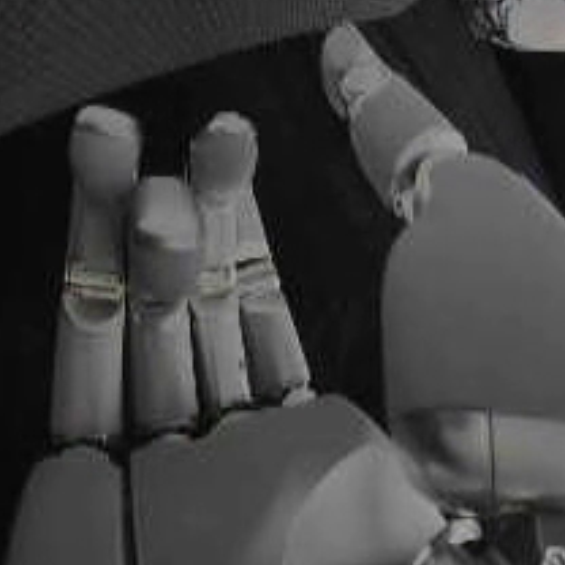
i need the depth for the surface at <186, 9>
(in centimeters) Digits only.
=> 23.3
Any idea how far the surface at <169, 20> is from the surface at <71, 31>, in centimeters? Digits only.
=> 8.1
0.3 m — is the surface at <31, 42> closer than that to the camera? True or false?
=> true
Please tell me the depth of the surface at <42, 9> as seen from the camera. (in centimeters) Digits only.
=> 14.6
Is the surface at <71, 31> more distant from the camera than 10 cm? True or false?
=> true
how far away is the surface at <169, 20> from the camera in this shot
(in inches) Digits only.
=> 9.2
